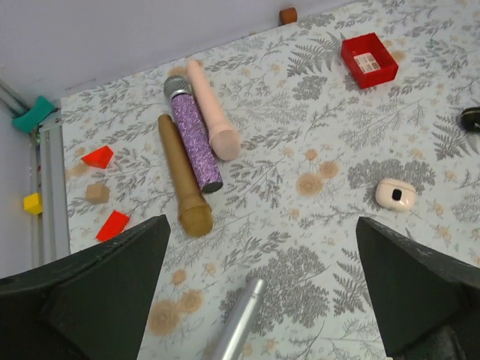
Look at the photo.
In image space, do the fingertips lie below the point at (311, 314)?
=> No.
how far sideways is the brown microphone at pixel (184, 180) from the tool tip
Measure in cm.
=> Left 12 centimetres.
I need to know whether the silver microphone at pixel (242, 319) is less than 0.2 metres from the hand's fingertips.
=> No.
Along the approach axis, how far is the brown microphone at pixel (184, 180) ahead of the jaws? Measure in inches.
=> 9 inches.
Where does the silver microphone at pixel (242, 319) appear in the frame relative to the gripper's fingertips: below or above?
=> Below.
